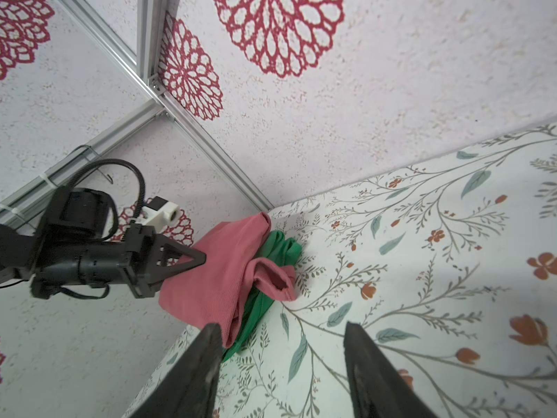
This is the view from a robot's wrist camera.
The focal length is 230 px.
Which of the surface at column 49, row 72 and the surface at column 502, row 56 is at the front, depth-wise? Return JSON.
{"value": "surface at column 502, row 56"}
camera to the surface at column 389, row 394 distance pls
In centimetres, please. Return JSON.
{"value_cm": 6}
Are the camera and the surface at column 278, row 16 separated by more than 20 centimeters? Return JSON.
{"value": true}
